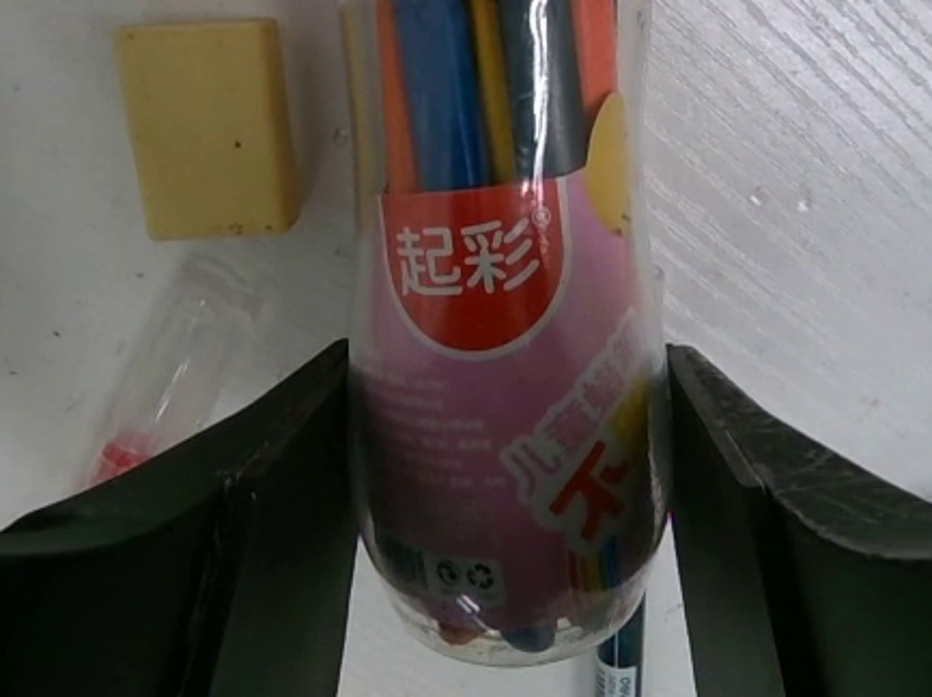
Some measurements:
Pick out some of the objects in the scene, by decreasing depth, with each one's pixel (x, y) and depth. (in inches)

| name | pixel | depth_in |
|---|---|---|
| clear plastic tube | [181, 360] | 5.8 |
| yellow block | [207, 108] | 4.9 |

